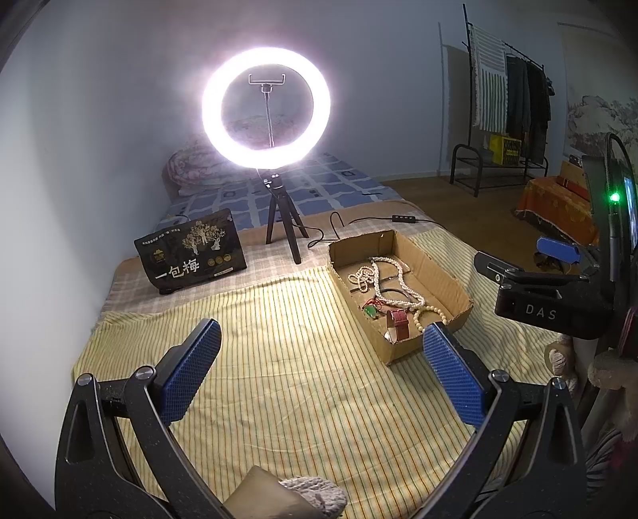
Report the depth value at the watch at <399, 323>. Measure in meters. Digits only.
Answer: 0.318
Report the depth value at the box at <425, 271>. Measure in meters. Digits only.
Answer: 0.448
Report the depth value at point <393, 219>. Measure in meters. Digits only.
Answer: 0.693
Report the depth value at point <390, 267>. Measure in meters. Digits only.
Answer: 0.506
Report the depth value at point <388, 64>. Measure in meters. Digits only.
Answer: 1.483
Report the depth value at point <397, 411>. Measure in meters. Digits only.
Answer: 0.264
